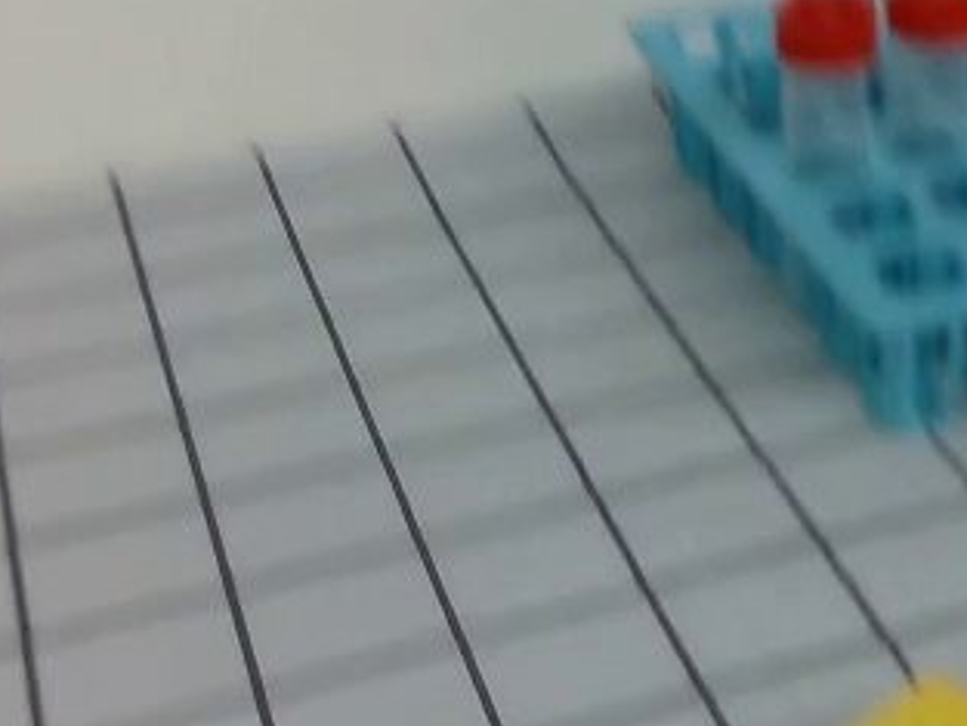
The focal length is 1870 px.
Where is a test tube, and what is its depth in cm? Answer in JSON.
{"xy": [823, 26], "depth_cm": 51.0}
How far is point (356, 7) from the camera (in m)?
0.618
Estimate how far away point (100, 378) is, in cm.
51.8
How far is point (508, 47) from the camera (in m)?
0.651
